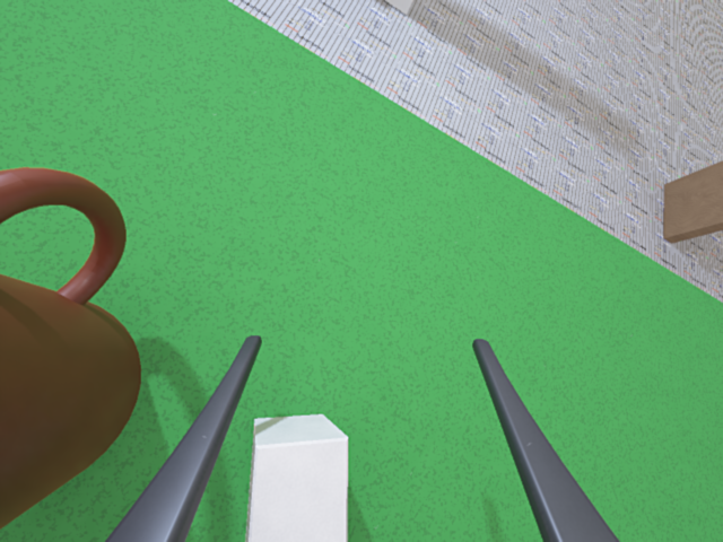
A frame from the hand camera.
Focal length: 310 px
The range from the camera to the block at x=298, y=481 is 11.2 centimeters.
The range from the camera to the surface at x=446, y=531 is 17.3 centimeters.
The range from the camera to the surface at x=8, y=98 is 15.5 centimeters.
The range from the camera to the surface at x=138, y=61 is 18.0 centimeters.
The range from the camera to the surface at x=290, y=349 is 16.9 centimeters.
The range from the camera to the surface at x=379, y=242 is 20.2 centimeters.
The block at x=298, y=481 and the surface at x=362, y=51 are 138.8 centimeters apart.
